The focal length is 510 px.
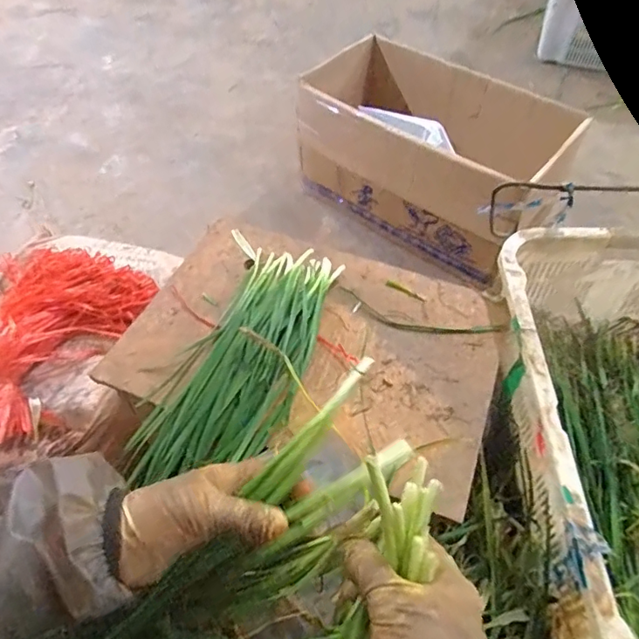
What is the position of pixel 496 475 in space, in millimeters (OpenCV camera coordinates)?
(281, 248, 811)

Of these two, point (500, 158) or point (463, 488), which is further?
point (500, 158)

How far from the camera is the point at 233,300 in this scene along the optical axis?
2.624 ft

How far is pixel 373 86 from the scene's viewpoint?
139.2cm

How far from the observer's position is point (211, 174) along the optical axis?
1.680 meters

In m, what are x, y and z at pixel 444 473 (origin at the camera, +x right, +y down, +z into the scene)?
(0.153, 0.188, 0.623)

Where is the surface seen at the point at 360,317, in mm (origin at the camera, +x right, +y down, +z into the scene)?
(64, -3, 784)

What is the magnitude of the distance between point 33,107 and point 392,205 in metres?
1.388

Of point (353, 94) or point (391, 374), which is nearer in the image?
point (391, 374)

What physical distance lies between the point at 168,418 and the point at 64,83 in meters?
1.726

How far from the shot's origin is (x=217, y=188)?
162.2cm

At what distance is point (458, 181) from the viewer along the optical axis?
3.593 ft

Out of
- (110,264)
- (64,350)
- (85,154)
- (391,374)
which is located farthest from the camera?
(85,154)

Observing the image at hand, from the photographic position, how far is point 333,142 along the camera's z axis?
1.249m

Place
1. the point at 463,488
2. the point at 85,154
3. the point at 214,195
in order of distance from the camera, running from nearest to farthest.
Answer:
1. the point at 463,488
2. the point at 214,195
3. the point at 85,154

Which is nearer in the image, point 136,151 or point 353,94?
point 353,94

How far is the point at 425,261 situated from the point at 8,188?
4.181 ft

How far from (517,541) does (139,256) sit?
857 mm

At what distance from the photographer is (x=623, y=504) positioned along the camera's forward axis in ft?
2.422

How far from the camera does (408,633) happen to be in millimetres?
272

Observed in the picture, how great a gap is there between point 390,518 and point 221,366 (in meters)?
0.431

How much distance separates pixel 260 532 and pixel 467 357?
1.596 ft

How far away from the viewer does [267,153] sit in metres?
1.669
